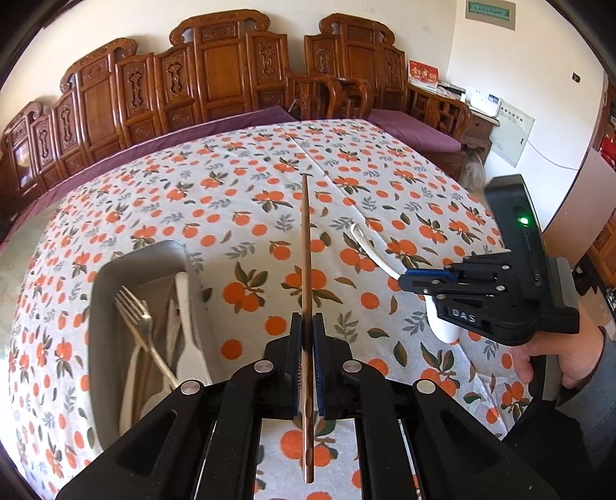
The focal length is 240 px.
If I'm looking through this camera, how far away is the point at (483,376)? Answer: 7.2 inches.
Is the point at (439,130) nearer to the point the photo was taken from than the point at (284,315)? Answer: No.
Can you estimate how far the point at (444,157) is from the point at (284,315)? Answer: 44.9 inches.
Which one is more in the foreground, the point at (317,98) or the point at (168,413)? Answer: The point at (168,413).
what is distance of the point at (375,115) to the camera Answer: 39.6 inches.
